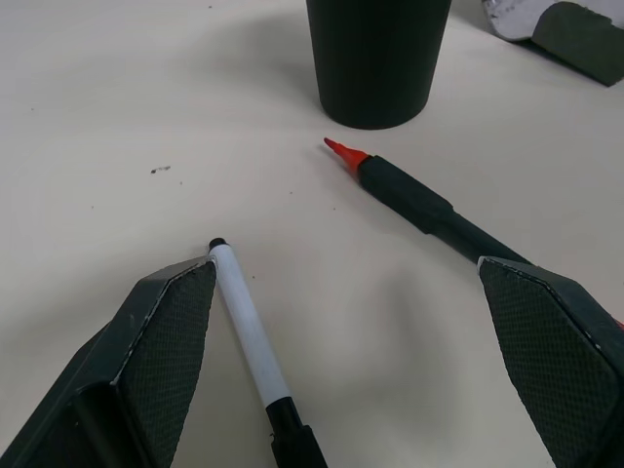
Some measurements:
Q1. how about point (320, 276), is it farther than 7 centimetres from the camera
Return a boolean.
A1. true

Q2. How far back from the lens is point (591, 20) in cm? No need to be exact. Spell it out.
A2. twenty centimetres

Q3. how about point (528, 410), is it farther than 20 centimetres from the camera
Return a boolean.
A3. false

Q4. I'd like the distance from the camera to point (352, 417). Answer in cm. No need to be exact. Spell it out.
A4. twelve centimetres

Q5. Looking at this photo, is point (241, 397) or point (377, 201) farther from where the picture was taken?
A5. point (377, 201)

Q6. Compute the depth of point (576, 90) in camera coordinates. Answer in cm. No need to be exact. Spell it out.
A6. twenty-one centimetres

